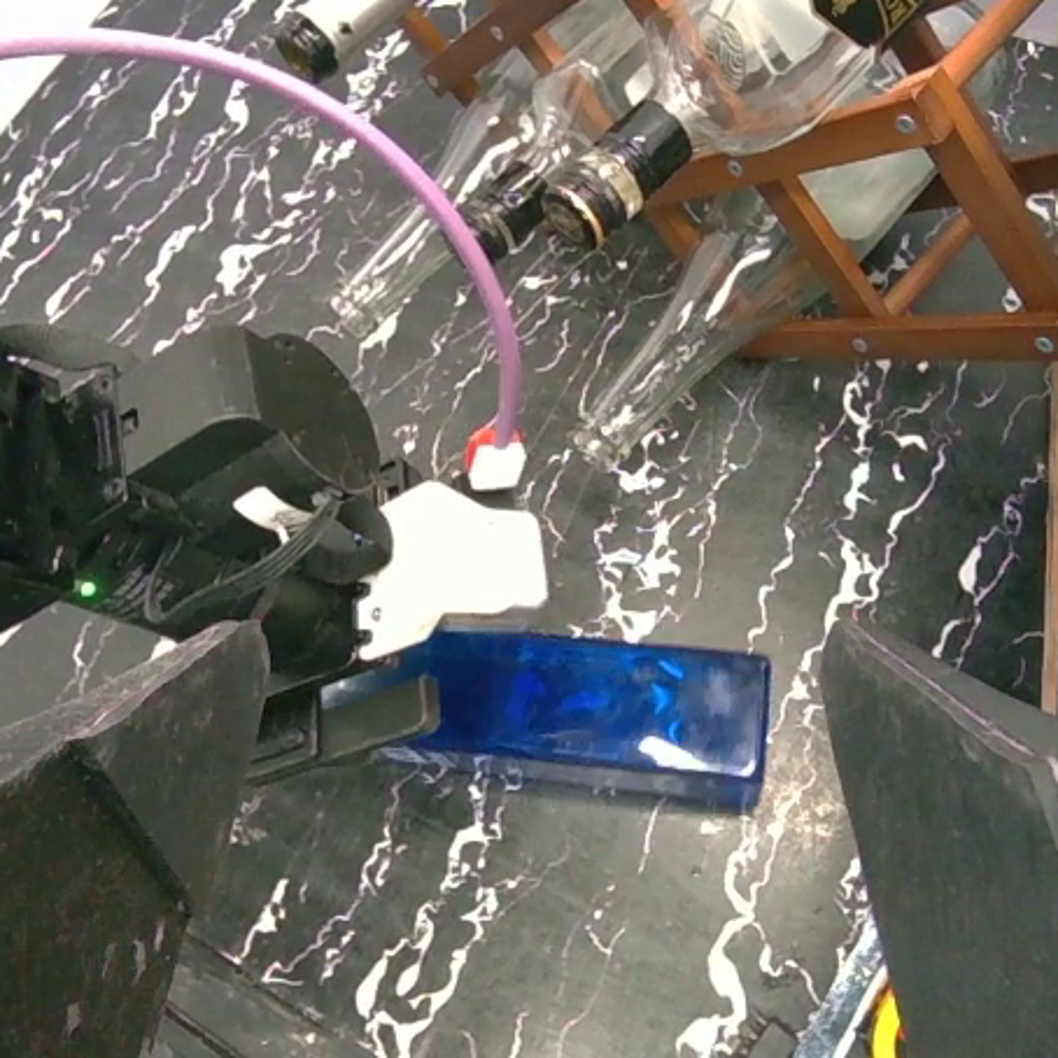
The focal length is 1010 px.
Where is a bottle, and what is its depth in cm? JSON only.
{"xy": [753, 66], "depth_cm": 37.5}
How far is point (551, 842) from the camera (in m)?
0.50
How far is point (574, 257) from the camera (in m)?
0.64
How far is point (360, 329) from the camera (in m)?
0.54
